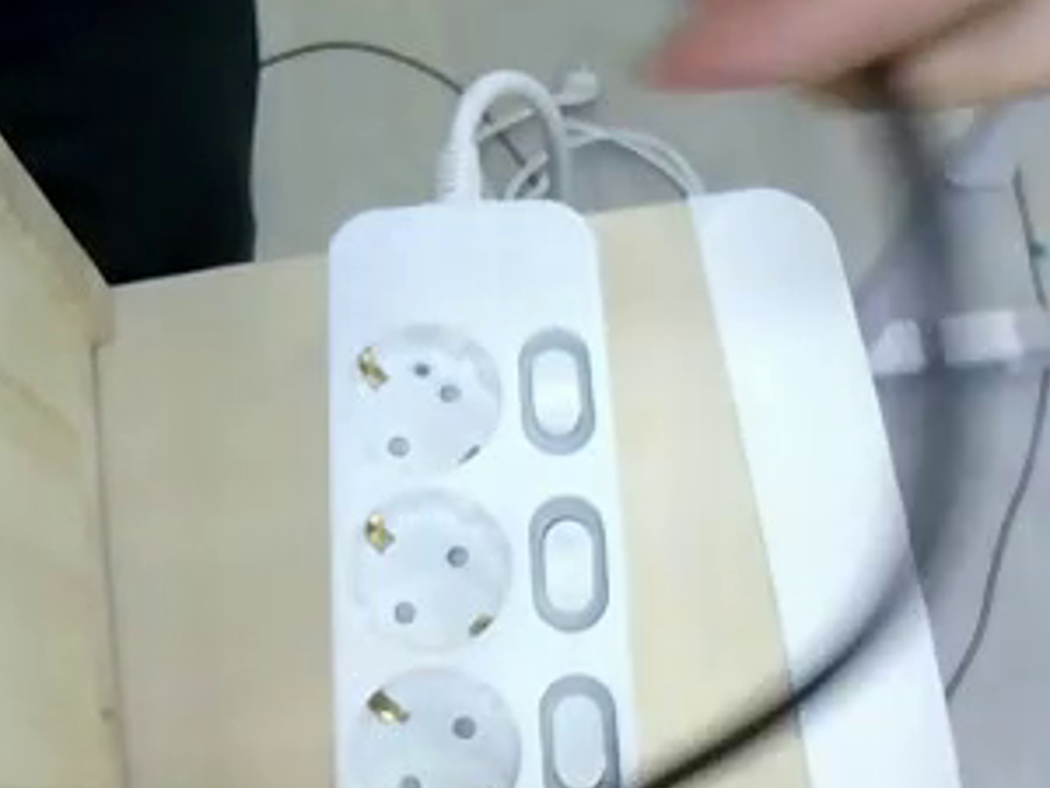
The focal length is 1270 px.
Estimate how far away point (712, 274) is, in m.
0.345
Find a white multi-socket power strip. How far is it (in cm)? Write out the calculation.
Pixel: (484, 684)
Endpoints: (334, 567), (625, 562)
Span in the image = sqrt((625 - 334)**2 + (567 - 562)**2) = 291 px
Actual span ~ 6.7 cm
Depth = focal length * actual span / span in the image = 1270 * 6.7 / 291 = 29.2 cm
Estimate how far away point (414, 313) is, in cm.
30.4
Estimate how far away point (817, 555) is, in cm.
32.3
